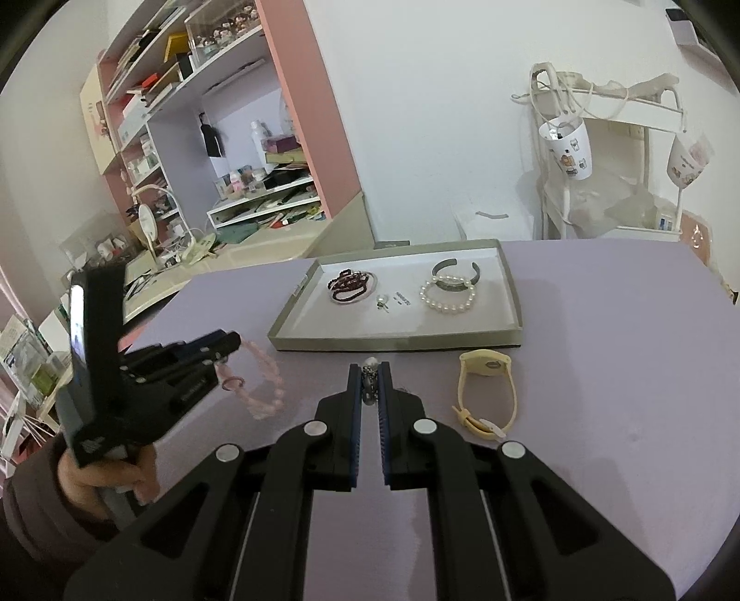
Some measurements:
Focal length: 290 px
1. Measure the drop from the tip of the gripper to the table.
The tips are 0.125 meters up.
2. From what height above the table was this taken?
It's 0.228 meters up.
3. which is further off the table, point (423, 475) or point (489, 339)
Point (423, 475) is higher.
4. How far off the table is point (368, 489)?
Its height is 0.000 meters.
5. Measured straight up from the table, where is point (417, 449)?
It's 0.153 meters up.
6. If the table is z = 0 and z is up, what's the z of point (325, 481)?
Its height is 0.159 meters.
